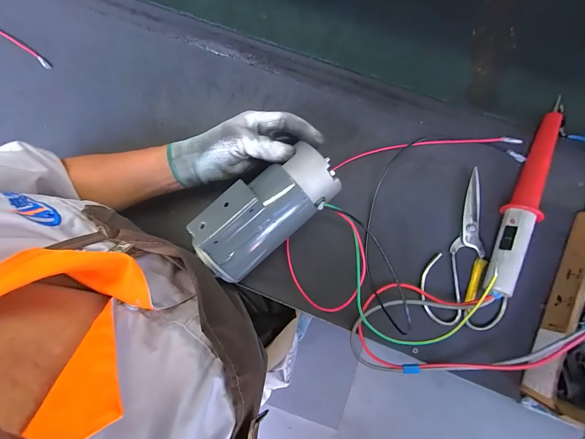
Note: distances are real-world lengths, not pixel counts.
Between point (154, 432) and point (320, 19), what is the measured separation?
0.53 meters

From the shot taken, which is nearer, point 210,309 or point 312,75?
point 210,309

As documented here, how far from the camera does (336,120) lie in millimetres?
425

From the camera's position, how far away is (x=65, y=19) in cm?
46.8

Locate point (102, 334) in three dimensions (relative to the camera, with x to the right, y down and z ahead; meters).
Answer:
(-0.116, 0.070, 0.180)

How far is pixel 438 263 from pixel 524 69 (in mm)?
320

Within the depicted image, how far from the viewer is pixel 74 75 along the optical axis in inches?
18.28

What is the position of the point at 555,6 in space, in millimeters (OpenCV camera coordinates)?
(402, -325, 453)

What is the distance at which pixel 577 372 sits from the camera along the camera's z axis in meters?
0.34

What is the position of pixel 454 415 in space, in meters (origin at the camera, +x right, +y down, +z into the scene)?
(0.534, 0.643, 0.975)

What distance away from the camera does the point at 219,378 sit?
0.650 ft

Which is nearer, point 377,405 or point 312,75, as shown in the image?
point 312,75

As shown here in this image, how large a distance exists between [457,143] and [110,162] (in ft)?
1.48

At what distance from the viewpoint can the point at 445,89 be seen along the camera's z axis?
1.415ft

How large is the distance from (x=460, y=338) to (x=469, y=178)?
0.21 metres

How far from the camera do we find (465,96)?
428mm

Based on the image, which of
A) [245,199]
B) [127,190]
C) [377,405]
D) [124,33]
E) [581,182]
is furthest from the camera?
[377,405]

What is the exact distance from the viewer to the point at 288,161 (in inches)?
13.40

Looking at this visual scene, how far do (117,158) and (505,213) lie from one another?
19.02 inches

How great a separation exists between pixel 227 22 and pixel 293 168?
0.970 ft

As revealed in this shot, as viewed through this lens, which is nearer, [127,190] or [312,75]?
[127,190]

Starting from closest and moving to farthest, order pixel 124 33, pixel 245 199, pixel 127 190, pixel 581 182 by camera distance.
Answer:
pixel 245 199 → pixel 127 190 → pixel 581 182 → pixel 124 33

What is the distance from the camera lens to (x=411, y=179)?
1.349 feet
